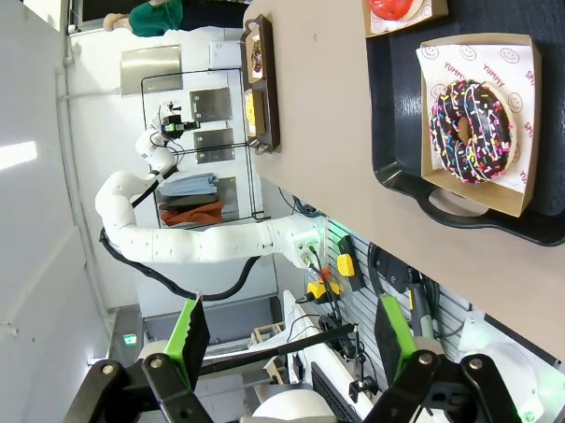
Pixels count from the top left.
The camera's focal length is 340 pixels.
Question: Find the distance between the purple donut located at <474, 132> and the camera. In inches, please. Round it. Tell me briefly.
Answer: About 10 inches from the camera.

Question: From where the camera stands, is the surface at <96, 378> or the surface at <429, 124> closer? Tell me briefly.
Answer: Should be the surface at <96, 378>.

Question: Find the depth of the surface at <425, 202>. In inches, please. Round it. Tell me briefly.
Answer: Around 14 inches.

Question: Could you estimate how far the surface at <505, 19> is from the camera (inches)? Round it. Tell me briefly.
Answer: It's 9 inches away.

